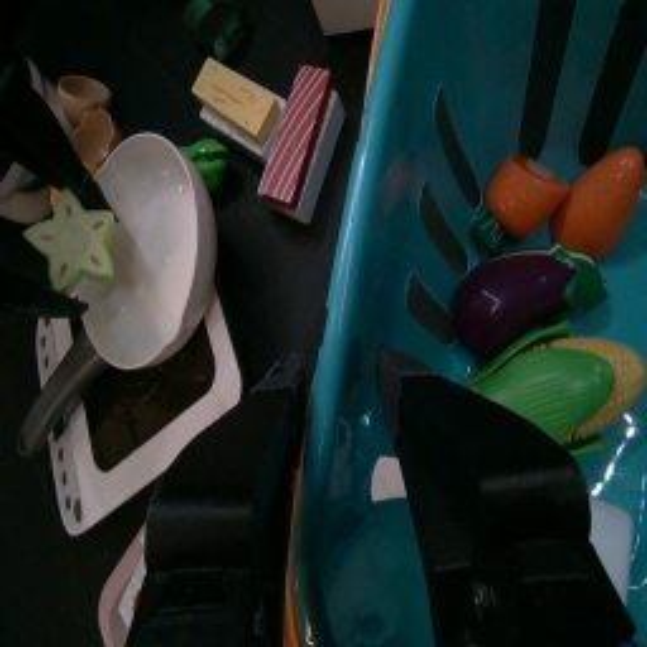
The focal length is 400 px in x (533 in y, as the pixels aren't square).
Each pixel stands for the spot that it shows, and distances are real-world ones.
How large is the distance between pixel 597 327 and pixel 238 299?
250 millimetres

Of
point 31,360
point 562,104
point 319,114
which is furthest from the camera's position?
point 31,360

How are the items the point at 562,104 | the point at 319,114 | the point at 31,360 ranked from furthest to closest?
the point at 31,360 > the point at 319,114 > the point at 562,104

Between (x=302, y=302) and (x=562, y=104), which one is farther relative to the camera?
(x=302, y=302)

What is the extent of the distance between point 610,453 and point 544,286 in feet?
0.256

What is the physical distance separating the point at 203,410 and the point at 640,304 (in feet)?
0.939

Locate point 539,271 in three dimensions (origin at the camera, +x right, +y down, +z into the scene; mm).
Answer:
(111, -20, 202)

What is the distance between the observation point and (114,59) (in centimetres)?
45.5

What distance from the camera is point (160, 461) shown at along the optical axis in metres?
0.312

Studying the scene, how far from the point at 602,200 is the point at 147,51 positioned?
446 millimetres

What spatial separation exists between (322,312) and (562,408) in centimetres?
16.7

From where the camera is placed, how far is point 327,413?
0.112 m

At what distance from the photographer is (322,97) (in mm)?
296

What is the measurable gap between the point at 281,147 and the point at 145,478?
224mm

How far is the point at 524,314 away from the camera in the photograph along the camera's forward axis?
0.203m

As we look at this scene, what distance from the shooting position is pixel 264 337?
1.034 feet

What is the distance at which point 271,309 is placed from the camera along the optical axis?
12.50 inches

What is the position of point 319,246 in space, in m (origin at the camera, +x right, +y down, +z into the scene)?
(-0.003, -0.046, 0.313)

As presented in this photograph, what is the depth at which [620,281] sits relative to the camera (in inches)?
8.70

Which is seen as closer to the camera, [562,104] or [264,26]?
[562,104]

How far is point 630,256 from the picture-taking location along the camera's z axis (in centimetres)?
22.1

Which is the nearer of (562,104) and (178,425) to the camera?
(562,104)

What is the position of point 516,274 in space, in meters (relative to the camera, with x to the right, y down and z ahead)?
(0.101, -0.020, 0.205)
